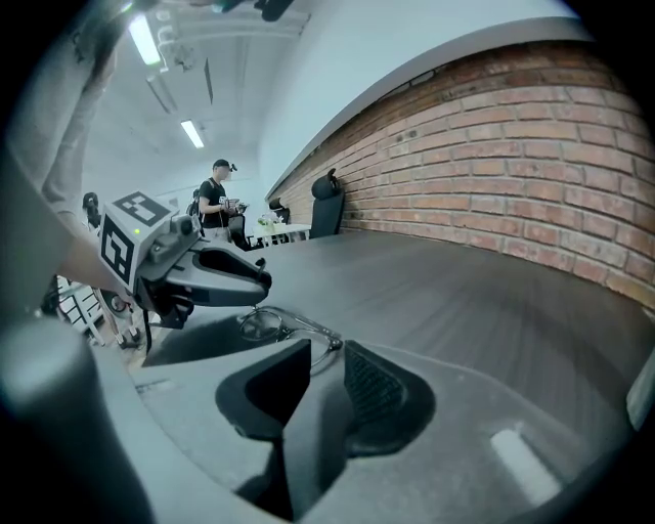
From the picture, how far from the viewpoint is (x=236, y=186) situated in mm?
3485

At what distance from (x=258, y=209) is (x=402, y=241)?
4161mm

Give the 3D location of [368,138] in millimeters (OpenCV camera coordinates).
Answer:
(222, -681, 704)

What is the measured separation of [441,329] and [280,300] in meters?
0.23

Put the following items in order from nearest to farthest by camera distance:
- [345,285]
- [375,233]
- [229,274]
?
[229,274]
[345,285]
[375,233]

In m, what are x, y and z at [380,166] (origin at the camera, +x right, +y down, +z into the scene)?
(0.267, -0.496, 0.704)

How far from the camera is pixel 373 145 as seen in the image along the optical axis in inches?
27.40

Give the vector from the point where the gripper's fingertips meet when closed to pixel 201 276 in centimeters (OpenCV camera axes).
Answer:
(-12.1, -3.8, 2.2)

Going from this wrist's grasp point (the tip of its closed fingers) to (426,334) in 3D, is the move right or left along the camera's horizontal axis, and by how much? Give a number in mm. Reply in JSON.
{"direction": "right", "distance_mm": 116}

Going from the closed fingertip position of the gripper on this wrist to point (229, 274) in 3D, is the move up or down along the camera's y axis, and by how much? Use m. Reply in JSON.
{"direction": "up", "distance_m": 0.039}

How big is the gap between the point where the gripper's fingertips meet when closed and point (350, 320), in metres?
0.09

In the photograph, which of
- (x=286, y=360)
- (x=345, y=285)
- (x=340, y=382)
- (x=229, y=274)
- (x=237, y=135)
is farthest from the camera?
(x=237, y=135)

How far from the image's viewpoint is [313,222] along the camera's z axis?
1.26m

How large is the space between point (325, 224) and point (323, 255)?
24.04 inches

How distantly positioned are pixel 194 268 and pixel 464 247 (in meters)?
0.68

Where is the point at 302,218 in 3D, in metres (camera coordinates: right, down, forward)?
(-0.337, -0.555, 1.913)

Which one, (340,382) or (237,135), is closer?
(340,382)

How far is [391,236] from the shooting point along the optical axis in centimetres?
64.7

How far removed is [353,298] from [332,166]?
1162 mm

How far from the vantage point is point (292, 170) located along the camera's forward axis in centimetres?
173.5

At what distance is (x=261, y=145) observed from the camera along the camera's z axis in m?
2.75

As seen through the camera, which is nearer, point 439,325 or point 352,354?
point 352,354

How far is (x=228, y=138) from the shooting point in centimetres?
282.5

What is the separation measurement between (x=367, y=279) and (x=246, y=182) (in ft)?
14.79

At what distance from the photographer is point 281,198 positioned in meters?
2.58

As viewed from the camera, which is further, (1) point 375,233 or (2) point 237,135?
(2) point 237,135

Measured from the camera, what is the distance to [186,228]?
14.3 cm
